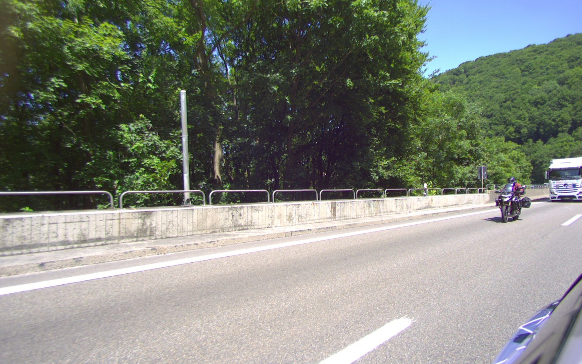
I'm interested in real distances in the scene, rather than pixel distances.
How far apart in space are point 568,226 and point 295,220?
9358 mm

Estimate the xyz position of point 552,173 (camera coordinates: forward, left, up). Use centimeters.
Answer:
(2820, -2485, 41)

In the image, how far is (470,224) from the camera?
10.9 meters

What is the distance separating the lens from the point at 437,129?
25.3m

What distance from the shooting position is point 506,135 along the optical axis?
148 feet

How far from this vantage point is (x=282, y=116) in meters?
18.1

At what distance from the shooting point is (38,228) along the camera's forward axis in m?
5.56

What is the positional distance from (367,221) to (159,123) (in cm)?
888

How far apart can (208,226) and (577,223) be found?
1319 cm

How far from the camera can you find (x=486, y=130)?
1533 inches

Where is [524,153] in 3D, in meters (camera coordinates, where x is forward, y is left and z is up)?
(60.36, -47.62, 4.82)

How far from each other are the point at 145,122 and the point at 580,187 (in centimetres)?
3487

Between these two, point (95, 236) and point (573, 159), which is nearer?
point (95, 236)

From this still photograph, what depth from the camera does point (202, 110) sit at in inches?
514

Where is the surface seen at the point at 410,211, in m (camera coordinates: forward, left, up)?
(14.50, -5.96, -1.53)

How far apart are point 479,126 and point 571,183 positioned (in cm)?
1383

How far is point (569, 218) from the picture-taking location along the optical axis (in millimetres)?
12894

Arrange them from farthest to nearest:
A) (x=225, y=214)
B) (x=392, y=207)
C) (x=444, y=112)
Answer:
(x=444, y=112), (x=392, y=207), (x=225, y=214)

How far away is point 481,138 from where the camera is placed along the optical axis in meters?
38.4

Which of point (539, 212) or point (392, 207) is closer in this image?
point (392, 207)

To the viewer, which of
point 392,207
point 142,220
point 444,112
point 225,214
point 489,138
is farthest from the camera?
point 489,138

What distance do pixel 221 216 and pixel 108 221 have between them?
261cm

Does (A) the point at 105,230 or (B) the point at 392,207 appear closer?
(A) the point at 105,230
